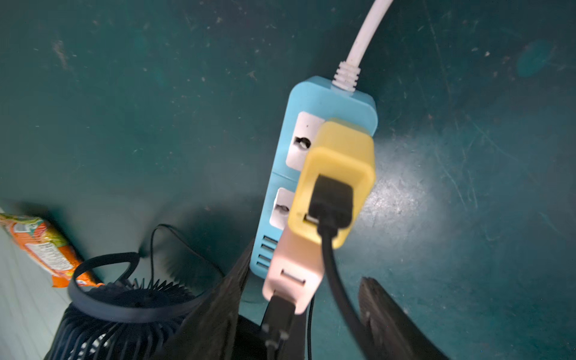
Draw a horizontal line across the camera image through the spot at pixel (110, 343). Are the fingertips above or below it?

above

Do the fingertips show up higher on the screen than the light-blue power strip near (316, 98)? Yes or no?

no

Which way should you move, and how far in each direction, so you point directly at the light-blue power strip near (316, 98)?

right 1.1 cm and up 7.5 cm

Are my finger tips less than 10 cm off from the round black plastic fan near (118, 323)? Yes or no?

no

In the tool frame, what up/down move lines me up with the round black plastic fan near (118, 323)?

down 11.8 cm

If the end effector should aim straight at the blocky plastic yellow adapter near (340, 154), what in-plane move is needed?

right 1.9 cm and up 5.8 cm

